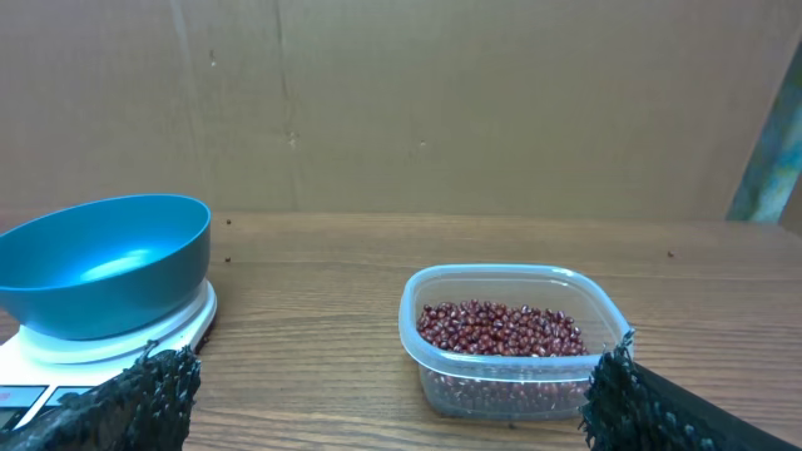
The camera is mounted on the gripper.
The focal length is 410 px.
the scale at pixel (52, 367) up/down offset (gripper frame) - Down by 15.6cm.
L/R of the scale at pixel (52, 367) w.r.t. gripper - Left.
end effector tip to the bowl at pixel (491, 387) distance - 19.0cm.
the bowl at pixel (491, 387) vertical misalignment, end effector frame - Down by 13.3cm.
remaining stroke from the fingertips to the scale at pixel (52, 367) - 15.9cm.
